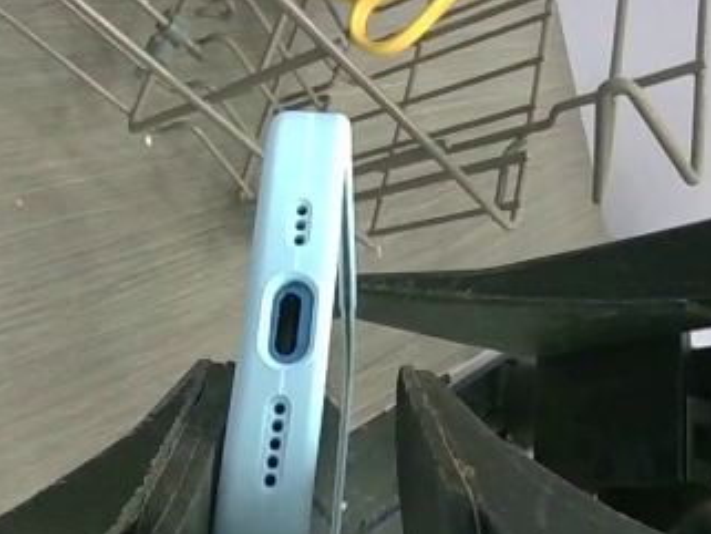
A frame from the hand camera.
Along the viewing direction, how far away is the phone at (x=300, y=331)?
11.6 centimetres
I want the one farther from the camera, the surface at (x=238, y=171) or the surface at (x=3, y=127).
the surface at (x=238, y=171)
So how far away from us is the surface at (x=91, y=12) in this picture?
39.5 centimetres
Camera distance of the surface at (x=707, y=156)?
80.1 centimetres
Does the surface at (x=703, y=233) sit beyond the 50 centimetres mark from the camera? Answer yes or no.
no
